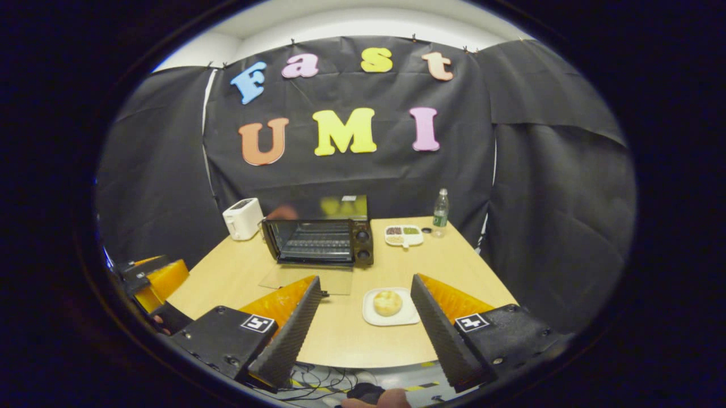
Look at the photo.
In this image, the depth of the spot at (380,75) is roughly 80 cm.
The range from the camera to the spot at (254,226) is 75 cm.
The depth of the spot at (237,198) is 88 cm.
